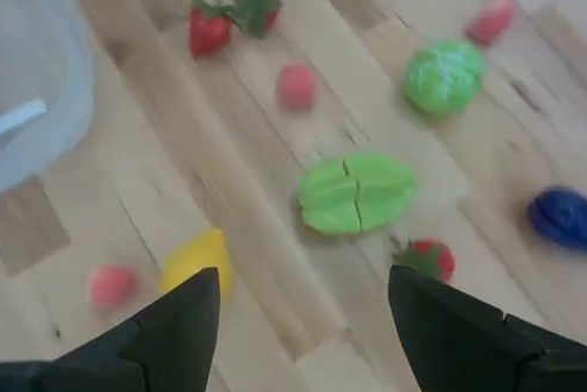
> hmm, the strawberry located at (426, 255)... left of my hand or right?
Right.
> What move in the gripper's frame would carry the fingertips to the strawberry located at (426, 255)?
Right 8.4 cm / down 4.9 cm / forward 11.3 cm.
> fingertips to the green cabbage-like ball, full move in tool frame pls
Right 10.6 cm / up 5.8 cm / forward 17.4 cm.
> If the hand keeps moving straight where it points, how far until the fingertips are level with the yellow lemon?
10.8 cm.
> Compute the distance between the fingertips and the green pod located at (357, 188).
13.7 cm.
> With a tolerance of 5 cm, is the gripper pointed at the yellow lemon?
No.
